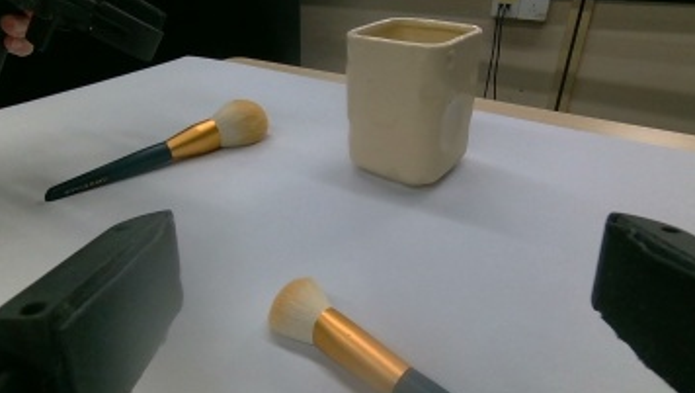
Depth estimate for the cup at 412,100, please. 28.7 centimetres, roughly.
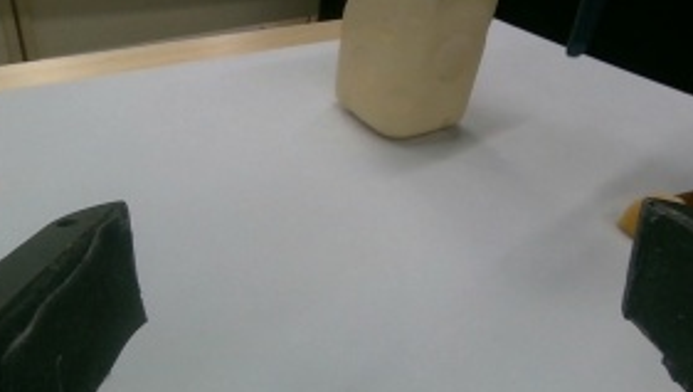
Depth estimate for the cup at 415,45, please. 33.4 centimetres, roughly.
